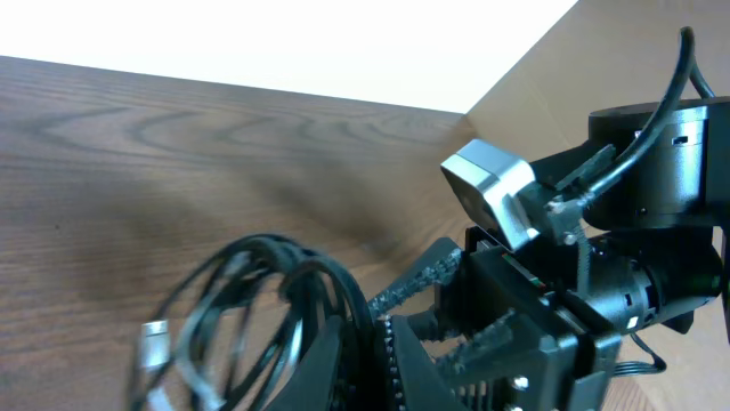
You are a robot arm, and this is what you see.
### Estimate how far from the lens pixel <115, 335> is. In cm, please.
Around 32.8cm.

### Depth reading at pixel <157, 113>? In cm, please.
Close to 47.4cm.

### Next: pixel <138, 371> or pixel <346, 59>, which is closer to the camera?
I'd say pixel <138, 371>.

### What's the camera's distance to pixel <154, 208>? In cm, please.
Its depth is about 40.8cm.

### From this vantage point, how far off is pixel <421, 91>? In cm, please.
It's 82.6cm away.

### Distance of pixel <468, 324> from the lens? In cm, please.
About 22.5cm from the camera.

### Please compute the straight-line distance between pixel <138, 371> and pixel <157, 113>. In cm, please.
Approximately 31.2cm.

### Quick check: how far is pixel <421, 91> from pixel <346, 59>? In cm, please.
About 24.3cm apart.

